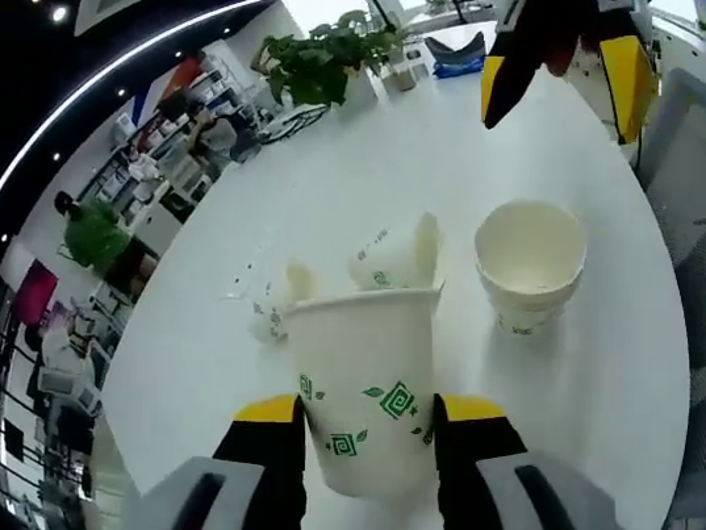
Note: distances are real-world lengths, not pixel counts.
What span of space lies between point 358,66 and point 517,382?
0.779m

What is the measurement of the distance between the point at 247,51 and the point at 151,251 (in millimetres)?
5116

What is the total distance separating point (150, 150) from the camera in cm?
362.5

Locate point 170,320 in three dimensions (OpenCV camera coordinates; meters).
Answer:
(-0.418, 0.124, 0.528)

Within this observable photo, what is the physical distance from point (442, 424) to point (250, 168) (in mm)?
948

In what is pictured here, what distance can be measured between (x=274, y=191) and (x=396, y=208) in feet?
1.193

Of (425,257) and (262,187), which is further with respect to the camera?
(262,187)

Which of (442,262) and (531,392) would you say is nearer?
(531,392)

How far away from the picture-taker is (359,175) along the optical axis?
48.1 cm

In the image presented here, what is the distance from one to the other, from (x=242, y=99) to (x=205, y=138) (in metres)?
3.954

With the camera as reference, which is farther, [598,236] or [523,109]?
[523,109]

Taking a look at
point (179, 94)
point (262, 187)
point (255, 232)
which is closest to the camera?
point (255, 232)

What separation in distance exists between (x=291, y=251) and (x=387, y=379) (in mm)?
370

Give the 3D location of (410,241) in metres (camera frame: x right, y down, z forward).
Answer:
(0.051, -0.021, 0.242)

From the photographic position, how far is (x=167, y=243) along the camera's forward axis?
7.319ft

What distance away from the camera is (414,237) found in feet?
0.794

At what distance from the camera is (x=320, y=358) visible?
9.6 cm

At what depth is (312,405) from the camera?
99mm

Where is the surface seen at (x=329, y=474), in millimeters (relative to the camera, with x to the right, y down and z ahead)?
(-11, 91, 96)

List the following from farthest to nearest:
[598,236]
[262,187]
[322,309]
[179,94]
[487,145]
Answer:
[179,94]
[262,187]
[487,145]
[598,236]
[322,309]

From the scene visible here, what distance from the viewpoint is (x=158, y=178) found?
8.934 ft

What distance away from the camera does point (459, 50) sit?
21.17 inches

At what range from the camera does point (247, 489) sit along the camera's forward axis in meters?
0.049
